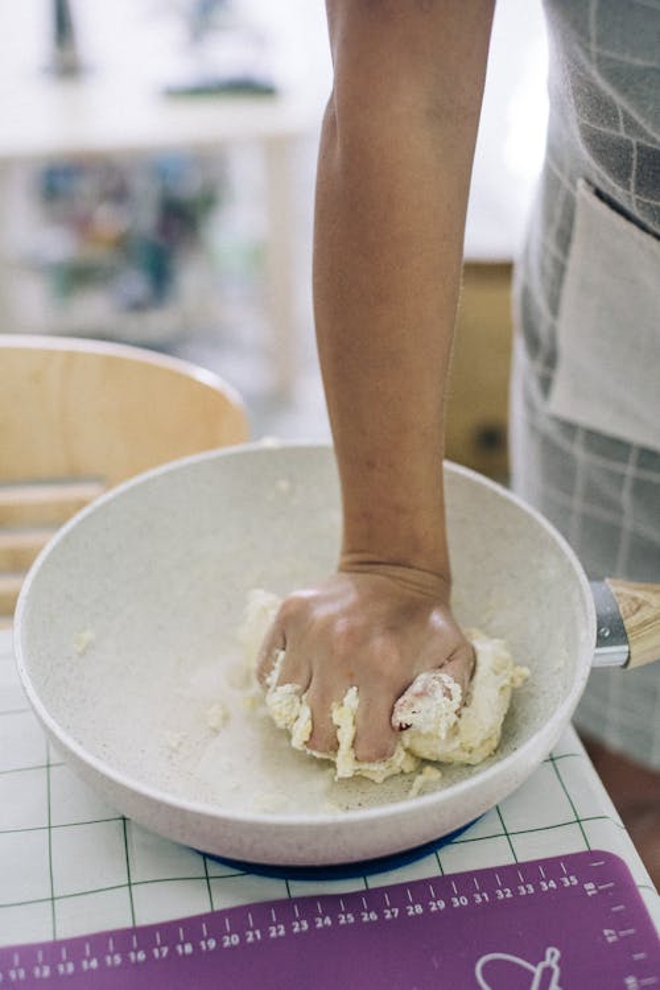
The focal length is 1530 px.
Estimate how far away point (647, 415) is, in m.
0.979
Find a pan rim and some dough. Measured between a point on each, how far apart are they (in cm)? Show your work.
Pan rim: at (298, 819), depth: about 68.7 cm
Dough: at (412, 706), depth: about 78.0 cm
Difference across the image: about 6.7 cm
Depth difference = 78.0 - 68.7 = 9.3 cm
Distance = sqrt(difference across the image^2 + depth difference^2) = sqrt(6.7^2 + 9.3^2) = 11.5 cm
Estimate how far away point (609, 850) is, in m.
0.770
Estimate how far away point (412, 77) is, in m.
0.741
